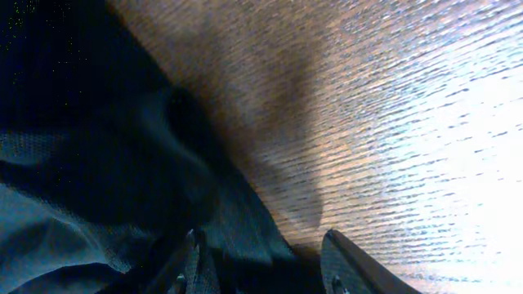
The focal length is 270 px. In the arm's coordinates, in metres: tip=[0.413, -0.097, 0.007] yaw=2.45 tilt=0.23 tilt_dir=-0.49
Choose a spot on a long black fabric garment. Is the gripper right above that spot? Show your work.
Long black fabric garment: pixel (120, 176)
Going straight down, the gripper lands at: (267, 216)
Offset right in the picture: about -0.057 m
Offset up in the picture: about 0.016 m
Picture right, in the arm's axes = (cos(yaw), sin(yaw)) = (cos(2.45), sin(2.45)) = (-0.770, 0.638)
Picture up, in the arm's axes = (-sin(yaw), cos(yaw)) = (-0.638, -0.770)
Move = offset right * picture right + offset up * picture up = -0.057 * (-0.770, 0.638) + 0.016 * (-0.638, -0.770) = (0.034, -0.049) m
Goal = tip + move = (0.413, -0.097) + (0.034, -0.049) = (0.447, -0.146) m
Distance to move = sqrt(0.034^2 + (-0.049)^2) = 0.060 m
Lined up (within 0.02 m)? 0.060 >= 0.02, so no
